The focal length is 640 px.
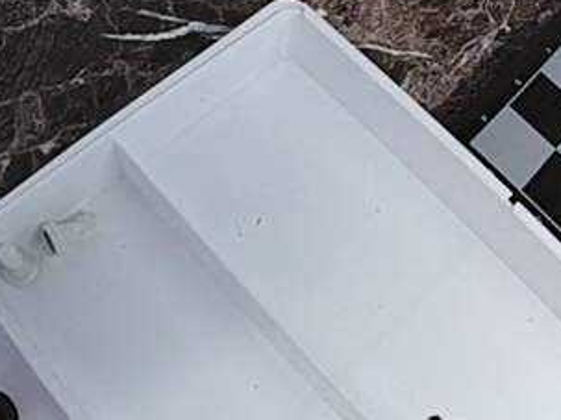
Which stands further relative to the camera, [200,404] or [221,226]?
[221,226]

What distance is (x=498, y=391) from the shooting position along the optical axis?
25.7 centimetres

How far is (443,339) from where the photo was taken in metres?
0.264

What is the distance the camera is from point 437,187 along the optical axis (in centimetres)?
28.0

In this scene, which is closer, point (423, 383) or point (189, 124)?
point (423, 383)

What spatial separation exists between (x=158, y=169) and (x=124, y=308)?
0.065 metres

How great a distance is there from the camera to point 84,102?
0.296 meters

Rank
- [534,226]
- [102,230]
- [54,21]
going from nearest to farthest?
[534,226], [102,230], [54,21]

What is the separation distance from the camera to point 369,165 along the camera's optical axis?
0.955 ft

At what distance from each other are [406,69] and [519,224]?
4.33 inches

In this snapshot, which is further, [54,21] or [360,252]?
[54,21]

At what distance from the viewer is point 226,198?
28.0 centimetres

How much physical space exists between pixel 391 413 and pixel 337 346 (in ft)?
0.119

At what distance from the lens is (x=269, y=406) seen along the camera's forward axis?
0.249 meters

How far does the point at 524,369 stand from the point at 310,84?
0.166 meters

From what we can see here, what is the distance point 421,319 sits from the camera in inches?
10.52

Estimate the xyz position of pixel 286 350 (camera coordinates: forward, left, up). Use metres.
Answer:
(0.255, -0.003, -0.057)

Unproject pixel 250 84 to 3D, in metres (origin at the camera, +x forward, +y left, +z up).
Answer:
(0.301, 0.014, 0.060)

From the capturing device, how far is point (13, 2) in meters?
0.316

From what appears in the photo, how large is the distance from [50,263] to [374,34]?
199mm

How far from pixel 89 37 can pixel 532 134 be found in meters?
0.228

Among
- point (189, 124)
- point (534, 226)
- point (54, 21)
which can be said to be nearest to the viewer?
point (534, 226)

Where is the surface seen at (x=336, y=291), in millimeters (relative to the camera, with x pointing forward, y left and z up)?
(269, -24, -35)
